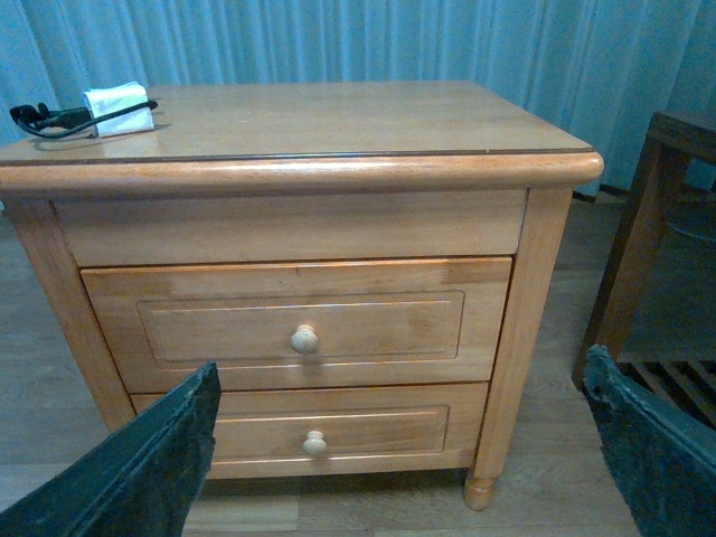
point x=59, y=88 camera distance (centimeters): 114.0
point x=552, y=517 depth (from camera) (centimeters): 59.6
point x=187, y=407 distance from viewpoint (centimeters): 8.2
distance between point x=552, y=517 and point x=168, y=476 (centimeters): 66.5
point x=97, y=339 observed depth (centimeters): 40.6
